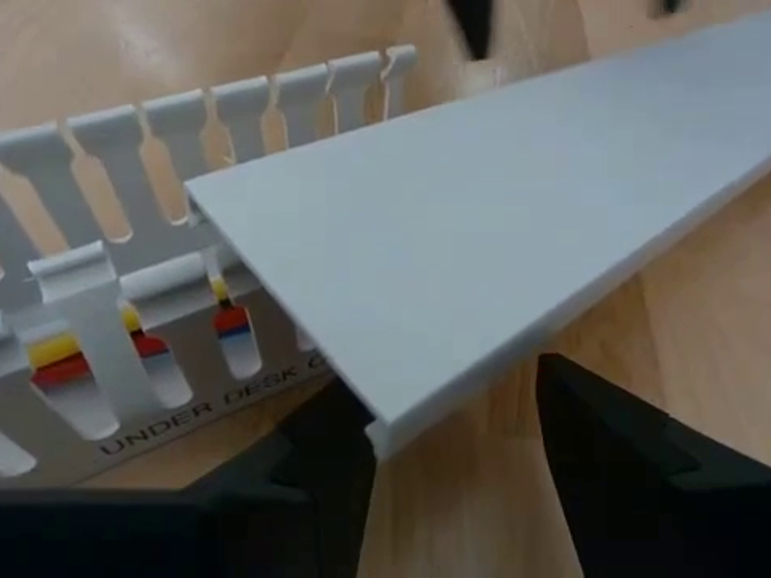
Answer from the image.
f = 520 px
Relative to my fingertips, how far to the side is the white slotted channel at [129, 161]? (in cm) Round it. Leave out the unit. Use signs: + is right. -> -7
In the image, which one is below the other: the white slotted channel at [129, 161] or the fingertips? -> the fingertips
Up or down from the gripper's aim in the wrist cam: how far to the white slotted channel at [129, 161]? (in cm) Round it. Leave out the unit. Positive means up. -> 4
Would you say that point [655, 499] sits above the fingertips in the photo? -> no
